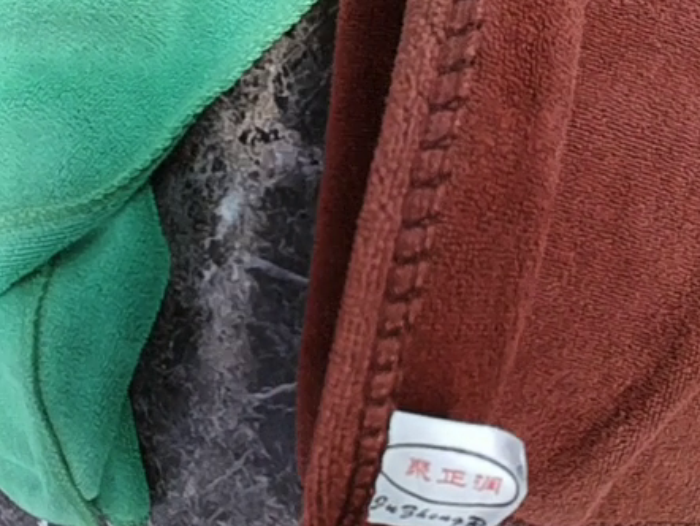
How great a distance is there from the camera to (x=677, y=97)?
114 mm

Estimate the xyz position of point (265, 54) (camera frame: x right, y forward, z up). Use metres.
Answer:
(-0.022, 0.137, 0.056)

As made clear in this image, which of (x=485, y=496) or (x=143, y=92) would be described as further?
(x=143, y=92)

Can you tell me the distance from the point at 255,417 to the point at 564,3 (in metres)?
0.146

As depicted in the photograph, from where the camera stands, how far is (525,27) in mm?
115

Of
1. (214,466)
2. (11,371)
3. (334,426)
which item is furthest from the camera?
(214,466)

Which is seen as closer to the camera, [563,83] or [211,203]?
[563,83]

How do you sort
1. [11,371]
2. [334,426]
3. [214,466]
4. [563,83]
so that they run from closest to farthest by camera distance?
[334,426] < [563,83] < [11,371] < [214,466]

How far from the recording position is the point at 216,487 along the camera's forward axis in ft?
0.579

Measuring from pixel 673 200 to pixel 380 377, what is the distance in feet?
0.286

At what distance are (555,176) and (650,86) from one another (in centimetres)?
3.4

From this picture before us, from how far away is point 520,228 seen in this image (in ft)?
0.425

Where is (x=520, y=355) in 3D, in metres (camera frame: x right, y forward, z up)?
(0.046, 0.139, -0.024)

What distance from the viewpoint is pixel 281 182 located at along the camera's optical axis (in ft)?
0.474

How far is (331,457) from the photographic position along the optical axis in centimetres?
9.6

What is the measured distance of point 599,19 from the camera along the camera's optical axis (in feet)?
0.376

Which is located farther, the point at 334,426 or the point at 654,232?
the point at 654,232

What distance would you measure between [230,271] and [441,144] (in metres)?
0.078

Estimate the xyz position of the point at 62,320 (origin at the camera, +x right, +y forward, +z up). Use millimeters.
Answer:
(-80, 136, -15)

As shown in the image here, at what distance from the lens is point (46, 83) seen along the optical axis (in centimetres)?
12.2

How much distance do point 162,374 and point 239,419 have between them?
1.20 inches

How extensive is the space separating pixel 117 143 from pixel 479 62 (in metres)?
0.091

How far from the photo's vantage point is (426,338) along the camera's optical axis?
0.429 ft
